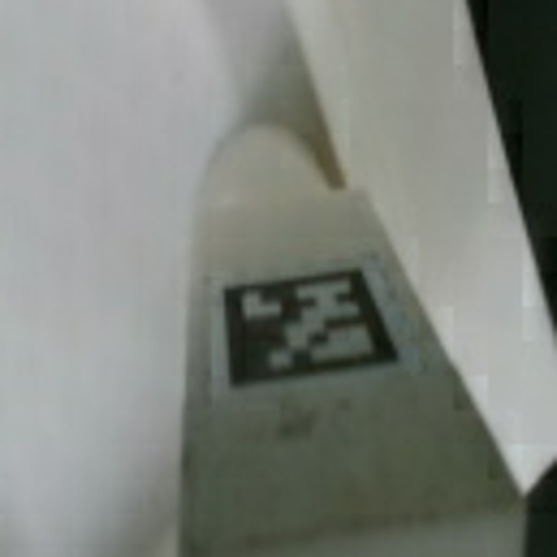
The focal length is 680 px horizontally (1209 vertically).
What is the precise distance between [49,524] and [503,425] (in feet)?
0.334

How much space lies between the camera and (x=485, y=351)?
132mm

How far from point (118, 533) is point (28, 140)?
5.4cm

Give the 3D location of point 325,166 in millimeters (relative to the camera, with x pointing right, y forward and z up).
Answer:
(10, 147, 14)

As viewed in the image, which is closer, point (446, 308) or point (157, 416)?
point (446, 308)

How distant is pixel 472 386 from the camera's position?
0.133 m

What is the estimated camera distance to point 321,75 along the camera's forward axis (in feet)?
0.398

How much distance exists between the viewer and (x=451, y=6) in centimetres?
12.1

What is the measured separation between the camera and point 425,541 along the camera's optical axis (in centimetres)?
6.3

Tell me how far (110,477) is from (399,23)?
87 millimetres

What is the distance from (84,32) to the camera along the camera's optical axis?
0.142 meters

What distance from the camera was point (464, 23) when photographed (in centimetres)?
12.1

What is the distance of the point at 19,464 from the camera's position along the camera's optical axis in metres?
0.156

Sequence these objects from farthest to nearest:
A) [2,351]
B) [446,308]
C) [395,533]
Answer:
[2,351], [446,308], [395,533]

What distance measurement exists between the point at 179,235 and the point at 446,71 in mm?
61

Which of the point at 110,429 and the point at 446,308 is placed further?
the point at 110,429

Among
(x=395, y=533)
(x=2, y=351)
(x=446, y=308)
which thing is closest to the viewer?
(x=395, y=533)

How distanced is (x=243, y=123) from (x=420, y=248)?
0.042 metres

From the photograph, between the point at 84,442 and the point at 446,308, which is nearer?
the point at 446,308

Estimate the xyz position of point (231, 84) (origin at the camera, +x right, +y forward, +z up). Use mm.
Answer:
(-10, 145, 23)

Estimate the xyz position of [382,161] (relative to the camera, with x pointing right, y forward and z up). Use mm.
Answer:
(19, 124, 12)

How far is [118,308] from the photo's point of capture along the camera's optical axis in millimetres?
152
